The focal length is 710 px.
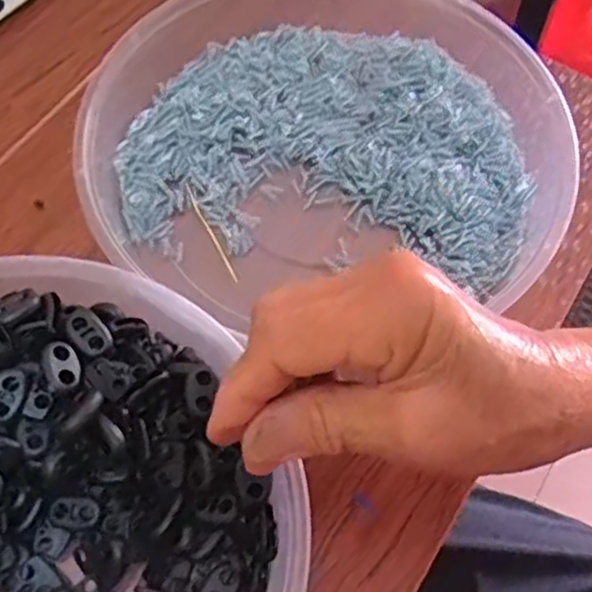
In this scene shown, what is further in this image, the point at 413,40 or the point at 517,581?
the point at 413,40

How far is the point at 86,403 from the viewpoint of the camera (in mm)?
273

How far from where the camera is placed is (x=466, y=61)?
1.353 ft

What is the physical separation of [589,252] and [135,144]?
0.784ft

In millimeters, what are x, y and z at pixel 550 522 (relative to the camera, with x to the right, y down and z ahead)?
(147, 131, 399)

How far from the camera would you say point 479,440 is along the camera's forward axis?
20.6 cm

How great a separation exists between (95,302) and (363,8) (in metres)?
0.24

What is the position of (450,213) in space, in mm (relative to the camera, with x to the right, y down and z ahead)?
(78, -41, 359)

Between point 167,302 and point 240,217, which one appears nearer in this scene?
point 167,302

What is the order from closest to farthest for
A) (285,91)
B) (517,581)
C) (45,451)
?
(45,451)
(517,581)
(285,91)

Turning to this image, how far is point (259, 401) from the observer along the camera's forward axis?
0.22 metres

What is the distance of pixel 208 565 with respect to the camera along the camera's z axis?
0.28 meters

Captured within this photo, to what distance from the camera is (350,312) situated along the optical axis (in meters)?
0.20

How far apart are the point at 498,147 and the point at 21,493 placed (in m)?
0.28

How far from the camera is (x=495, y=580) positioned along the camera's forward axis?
0.36 meters

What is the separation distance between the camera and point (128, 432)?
27.8 centimetres

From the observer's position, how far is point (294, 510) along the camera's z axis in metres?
0.26

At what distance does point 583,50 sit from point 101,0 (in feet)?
2.30

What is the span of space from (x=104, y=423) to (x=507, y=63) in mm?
280

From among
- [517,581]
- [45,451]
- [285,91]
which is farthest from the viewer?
[285,91]

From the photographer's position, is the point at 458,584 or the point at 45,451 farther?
the point at 458,584

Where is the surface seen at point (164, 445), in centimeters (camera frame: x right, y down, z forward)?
(-5.1, 5.9, 27.8)

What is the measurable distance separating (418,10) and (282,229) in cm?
15.8
